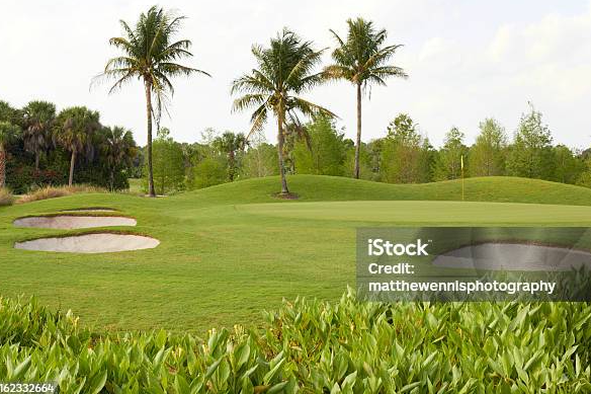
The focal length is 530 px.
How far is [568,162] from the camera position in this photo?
63866mm

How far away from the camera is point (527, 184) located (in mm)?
40642

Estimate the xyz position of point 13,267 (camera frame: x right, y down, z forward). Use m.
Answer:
(-5.29, 1.33, 10.09)

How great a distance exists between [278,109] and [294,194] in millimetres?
6143

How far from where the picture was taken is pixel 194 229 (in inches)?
683

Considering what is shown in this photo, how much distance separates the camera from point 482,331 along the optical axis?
394 cm

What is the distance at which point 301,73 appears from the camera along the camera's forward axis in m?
36.4

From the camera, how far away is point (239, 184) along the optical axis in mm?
41040

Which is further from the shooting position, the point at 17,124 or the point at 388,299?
the point at 17,124

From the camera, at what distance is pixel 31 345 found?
182 inches

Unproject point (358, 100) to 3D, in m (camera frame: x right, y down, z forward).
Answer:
(5.49, -8.34, 46.27)

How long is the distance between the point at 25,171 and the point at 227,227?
141 feet

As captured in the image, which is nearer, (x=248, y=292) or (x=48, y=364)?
(x=48, y=364)

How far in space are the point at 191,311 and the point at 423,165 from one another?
57541 mm

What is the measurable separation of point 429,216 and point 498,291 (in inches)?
577

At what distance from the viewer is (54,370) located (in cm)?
301

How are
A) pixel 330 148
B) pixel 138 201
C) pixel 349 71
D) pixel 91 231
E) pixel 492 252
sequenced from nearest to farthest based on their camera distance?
pixel 492 252
pixel 91 231
pixel 138 201
pixel 349 71
pixel 330 148

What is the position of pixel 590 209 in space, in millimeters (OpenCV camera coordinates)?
(12862, 529, 23177)

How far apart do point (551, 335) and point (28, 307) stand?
4610 millimetres

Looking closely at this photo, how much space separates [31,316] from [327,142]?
54867 mm

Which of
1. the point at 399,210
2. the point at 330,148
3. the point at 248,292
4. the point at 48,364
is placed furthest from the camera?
the point at 330,148

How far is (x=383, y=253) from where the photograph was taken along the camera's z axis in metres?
4.05

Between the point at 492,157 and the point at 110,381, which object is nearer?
the point at 110,381
